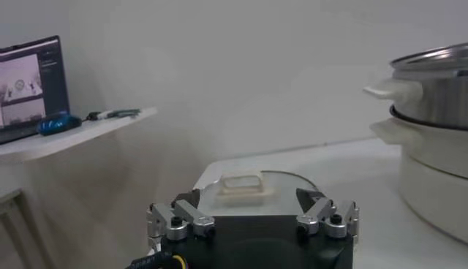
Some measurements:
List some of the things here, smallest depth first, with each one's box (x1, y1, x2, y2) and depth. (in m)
- blue computer mouse: [37, 114, 82, 136]; 0.470 m
- laptop: [0, 36, 69, 144]; 0.665 m

